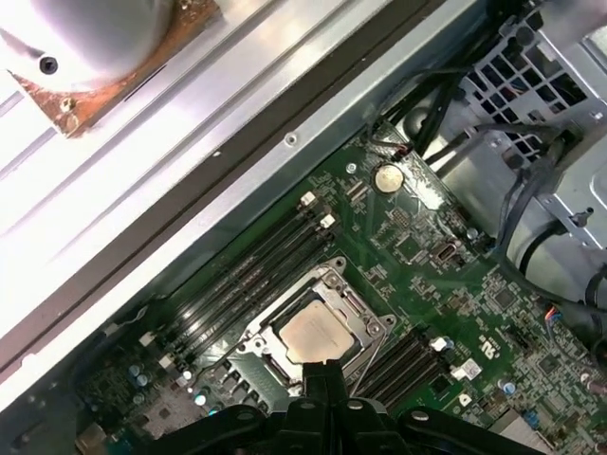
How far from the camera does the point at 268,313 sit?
0.27 metres

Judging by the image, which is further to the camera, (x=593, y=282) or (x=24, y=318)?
(x=593, y=282)

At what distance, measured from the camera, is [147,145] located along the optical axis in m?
0.30

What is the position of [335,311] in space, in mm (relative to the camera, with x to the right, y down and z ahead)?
(24, 57, 267)

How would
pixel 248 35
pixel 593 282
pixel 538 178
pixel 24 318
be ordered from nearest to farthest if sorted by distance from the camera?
1. pixel 24 318
2. pixel 538 178
3. pixel 593 282
4. pixel 248 35

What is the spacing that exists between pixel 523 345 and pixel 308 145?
23.7 cm

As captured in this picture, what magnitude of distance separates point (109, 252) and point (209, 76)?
0.718 feet

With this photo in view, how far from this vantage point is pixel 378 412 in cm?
10.8

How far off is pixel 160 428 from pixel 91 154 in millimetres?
216

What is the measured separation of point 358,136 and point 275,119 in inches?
6.46

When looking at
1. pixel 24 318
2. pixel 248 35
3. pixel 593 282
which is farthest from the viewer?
pixel 248 35

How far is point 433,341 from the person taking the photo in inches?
10.12

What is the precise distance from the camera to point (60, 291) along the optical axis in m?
0.12

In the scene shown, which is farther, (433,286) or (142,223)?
(433,286)

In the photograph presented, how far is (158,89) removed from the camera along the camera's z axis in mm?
297

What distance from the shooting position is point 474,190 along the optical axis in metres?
0.29

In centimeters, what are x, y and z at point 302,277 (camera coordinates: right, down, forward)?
(0.0, 3.3, 27.2)

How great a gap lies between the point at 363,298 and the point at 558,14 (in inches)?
7.94

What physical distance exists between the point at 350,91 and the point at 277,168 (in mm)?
35

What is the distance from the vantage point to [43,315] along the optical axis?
123 mm

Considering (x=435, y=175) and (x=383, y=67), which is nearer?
(x=383, y=67)

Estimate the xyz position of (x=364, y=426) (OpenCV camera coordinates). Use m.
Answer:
(0.017, 0.052, 0.100)

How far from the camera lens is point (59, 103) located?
0.29 meters
